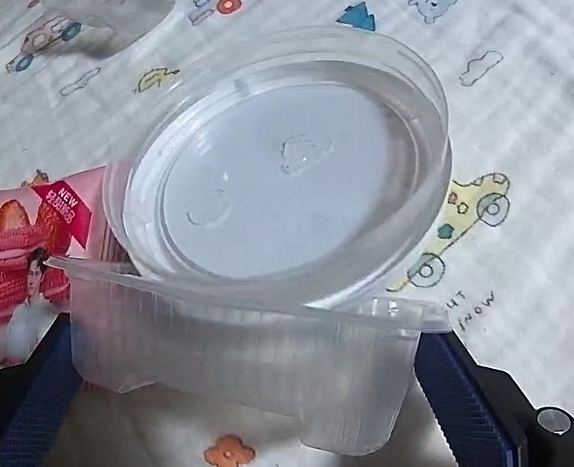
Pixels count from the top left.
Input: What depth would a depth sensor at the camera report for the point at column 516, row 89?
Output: Around 15.3 cm.
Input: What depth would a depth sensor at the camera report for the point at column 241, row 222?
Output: Around 14.0 cm.
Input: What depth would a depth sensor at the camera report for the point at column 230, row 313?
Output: Around 11.2 cm.
